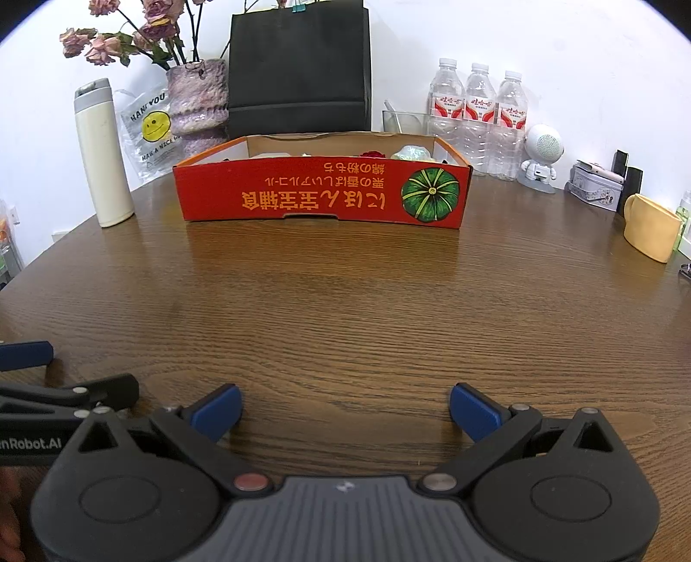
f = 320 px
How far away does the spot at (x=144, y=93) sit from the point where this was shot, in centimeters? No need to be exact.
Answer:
49
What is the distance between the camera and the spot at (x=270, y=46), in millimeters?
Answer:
403
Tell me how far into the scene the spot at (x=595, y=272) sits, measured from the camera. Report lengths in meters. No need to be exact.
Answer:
0.27
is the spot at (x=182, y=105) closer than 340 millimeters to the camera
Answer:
No
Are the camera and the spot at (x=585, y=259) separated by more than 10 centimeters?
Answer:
Yes
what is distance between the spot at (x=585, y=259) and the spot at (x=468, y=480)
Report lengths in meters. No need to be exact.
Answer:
0.35
